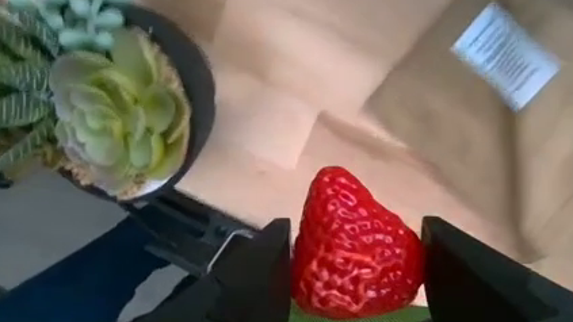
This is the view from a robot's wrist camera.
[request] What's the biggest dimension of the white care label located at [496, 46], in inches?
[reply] 1.8 inches.
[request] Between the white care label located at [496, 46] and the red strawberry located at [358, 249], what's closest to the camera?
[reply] The red strawberry.
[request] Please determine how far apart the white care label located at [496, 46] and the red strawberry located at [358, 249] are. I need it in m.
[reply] 0.155 metres.
